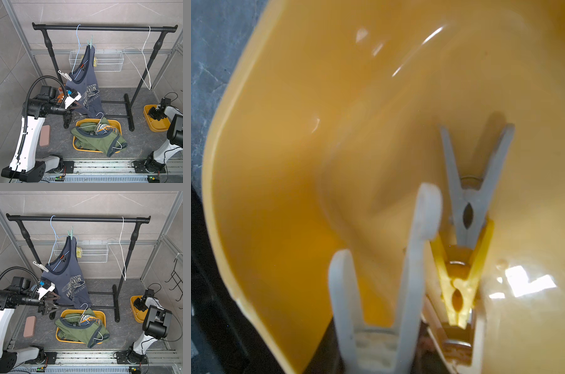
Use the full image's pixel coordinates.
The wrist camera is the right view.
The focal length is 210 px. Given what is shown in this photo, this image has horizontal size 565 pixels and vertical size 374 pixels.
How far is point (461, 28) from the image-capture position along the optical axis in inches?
3.70

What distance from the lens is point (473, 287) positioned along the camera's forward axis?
102mm

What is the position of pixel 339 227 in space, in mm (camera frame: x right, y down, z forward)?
(-24, 24, 133)

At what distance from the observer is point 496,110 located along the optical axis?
3.79 inches

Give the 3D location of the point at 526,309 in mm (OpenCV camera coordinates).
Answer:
(77, 59, 107)

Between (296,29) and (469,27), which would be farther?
(469,27)

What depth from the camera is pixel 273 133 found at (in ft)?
0.301

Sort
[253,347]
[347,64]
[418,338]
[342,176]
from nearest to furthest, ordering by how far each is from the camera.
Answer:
[418,338] → [347,64] → [342,176] → [253,347]

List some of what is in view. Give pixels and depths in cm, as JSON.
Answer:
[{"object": "white clothespin", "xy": [478, 340], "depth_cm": 10.5}]

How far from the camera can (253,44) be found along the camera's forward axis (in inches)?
2.52

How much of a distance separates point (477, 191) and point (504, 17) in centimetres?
7.0

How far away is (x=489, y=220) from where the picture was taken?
0.103m

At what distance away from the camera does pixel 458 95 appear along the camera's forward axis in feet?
0.329

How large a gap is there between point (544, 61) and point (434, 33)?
48 millimetres

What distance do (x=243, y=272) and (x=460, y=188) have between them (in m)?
0.105

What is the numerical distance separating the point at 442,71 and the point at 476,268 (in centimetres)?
9.1

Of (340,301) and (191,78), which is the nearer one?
(340,301)

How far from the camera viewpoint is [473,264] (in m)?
0.101
